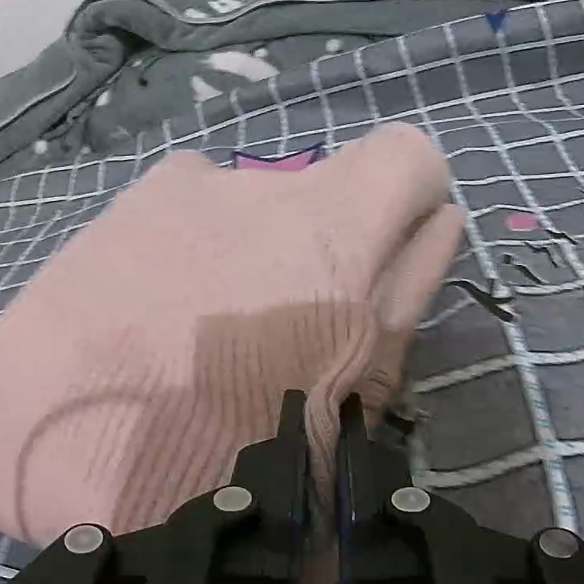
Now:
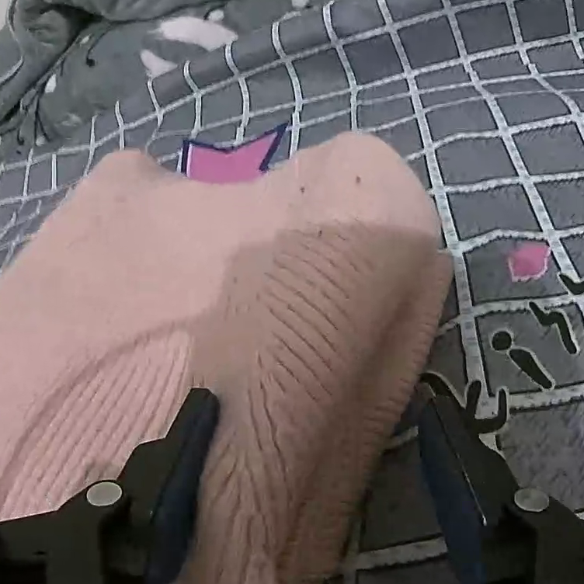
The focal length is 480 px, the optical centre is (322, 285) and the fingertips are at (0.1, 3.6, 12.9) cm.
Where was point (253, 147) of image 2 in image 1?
[295, 159]
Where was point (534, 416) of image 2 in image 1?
[534, 298]
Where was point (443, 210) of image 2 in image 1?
[456, 194]
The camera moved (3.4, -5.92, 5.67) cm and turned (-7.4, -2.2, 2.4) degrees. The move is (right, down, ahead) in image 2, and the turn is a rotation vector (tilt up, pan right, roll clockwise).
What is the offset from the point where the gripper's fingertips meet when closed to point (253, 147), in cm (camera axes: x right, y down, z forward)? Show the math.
In image 1: (295, 159)
Lens distortion: small
Without the rotation = (295, 159) rotated by (7.4, 2.2, -2.4) degrees = (306, 91)
Disparity in y = 91 − 147 = -56 px
Pixels from centre = 91 − 285 = -194 px
Depth = (focal length × move down − pixels from centre × move ahead) / disparity = (480 × (-5.92) − (-194) × 5.67) / (-56) = (-2841.6 − (-1099.98)) / (-56) = -1741.62 / (-56) = 31.1 cm
Right of the camera ≈ -4.6 cm
Down from the camera ≈ -9.2 cm
Offset = (right, down, depth) − fingertips = (-4.6, -9.2, 31.1) − (0.1, 3.6, 12.9) = (-4.7, -12.8, 18.2) cm
Would closing now pinch that exact spot? no
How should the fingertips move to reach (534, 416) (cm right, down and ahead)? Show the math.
In image 1: (534, 298)
Lens distortion: significant, but it mostly cancels in the depth
Without the rotation = (534, 298) rotated by (7.4, 2.2, -2.4) degrees = (557, 226)
Disparity in y = 226 − 416 = -190 px
Pixels from centre = 226 − 285 = -59 px
Depth = (focal length × move down − pixels from centre × move ahead) / disparity = (480 × (-5.92) − (-59) × 5.67) / (-190) = (-2841.6 − (-334.53)) / (-190) = -2507.07 / (-190) = 13.2 cm
Right of the camera ≈ 6.5 cm
Down from the camera ≈ 4.0 cm
Offset = (right, down, depth) − fingertips = (6.5, 4.0, 13.2) − (0.1, 3.6, 12.9) = (6.4, 0.4, 0.3) cm
Would closing now pinch that exact spot? no
